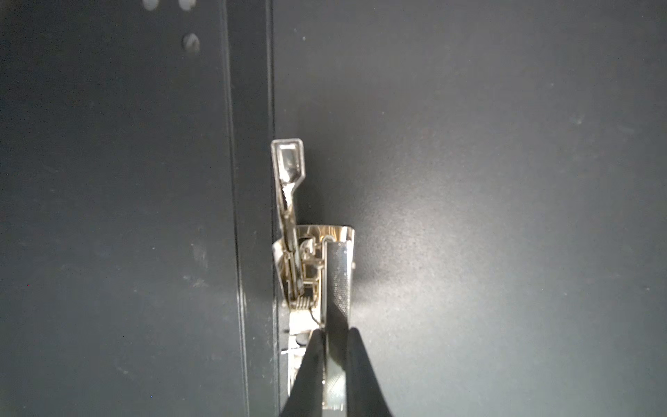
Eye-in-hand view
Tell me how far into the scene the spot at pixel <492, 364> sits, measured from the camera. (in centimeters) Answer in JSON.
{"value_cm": 13.4}
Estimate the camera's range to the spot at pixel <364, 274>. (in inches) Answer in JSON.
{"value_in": 5.0}
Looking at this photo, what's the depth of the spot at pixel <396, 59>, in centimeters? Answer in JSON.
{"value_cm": 10.1}
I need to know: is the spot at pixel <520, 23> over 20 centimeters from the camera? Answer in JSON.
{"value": false}
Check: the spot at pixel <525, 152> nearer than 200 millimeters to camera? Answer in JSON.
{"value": true}
